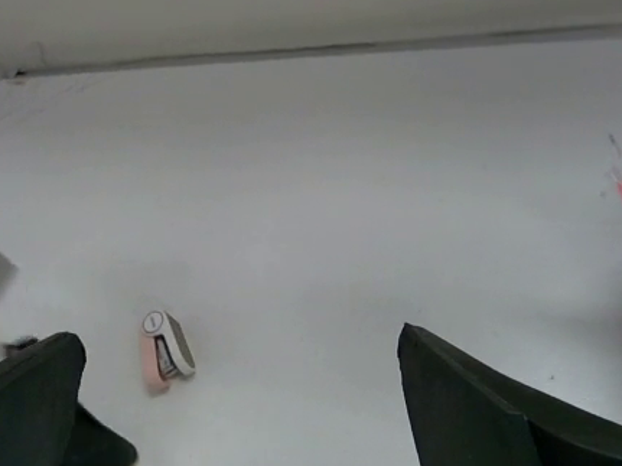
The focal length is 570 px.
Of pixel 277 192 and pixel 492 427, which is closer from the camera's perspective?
pixel 492 427

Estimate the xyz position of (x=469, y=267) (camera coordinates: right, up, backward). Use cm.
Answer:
(12.2, -2.8, -45.4)

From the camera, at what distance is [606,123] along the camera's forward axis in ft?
1.610

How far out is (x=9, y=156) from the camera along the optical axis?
28.89 inches

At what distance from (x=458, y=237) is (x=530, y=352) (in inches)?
4.31

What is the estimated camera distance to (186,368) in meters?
0.458

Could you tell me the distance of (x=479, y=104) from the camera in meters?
0.541

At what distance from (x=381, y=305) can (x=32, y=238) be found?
417 millimetres

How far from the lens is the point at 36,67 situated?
0.866 metres

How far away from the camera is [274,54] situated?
0.689m

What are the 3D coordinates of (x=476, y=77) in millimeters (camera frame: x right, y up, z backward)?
(155, 146, -561)

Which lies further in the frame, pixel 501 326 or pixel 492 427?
pixel 501 326

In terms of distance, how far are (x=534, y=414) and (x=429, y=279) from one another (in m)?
0.375

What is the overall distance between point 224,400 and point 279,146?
0.875ft

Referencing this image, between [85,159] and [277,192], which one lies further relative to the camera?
[85,159]

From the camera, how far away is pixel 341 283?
47.9 cm

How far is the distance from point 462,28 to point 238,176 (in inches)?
10.76

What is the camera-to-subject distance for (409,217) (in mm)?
496

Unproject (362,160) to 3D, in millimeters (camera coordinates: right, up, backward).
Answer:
(47, 67, -546)

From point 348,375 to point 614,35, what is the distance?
15.23 inches

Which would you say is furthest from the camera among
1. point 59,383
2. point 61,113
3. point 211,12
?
point 61,113

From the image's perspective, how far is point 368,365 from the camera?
1.417ft

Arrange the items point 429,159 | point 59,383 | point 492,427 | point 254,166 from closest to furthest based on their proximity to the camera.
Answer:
1. point 492,427
2. point 59,383
3. point 429,159
4. point 254,166
